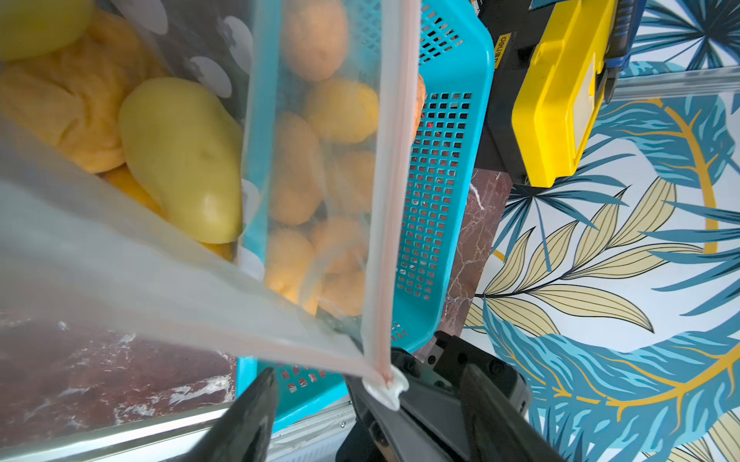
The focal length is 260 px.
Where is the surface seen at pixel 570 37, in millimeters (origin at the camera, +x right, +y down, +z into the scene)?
(229, -205, 294)

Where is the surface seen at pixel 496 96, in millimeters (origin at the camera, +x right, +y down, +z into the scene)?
(158, -155, 321)

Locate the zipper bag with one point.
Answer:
(160,287)

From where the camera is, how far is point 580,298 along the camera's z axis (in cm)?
60.5

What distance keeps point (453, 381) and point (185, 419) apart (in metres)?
0.270

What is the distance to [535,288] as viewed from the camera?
66.7 cm

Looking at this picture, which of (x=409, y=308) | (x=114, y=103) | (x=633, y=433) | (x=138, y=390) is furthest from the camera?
(x=633, y=433)

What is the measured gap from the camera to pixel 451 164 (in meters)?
0.336

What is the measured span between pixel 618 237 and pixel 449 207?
0.523m

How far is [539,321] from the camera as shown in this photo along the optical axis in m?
0.648

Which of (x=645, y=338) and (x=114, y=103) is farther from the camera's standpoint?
(x=645, y=338)

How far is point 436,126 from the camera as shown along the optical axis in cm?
34.1

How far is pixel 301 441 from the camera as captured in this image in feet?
1.214

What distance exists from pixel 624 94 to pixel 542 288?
1.586 feet

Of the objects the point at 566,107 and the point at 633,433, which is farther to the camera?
the point at 633,433

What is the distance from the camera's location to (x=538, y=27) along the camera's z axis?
315 millimetres

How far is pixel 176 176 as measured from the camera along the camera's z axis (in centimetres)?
12.9

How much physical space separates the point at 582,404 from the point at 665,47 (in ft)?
2.368
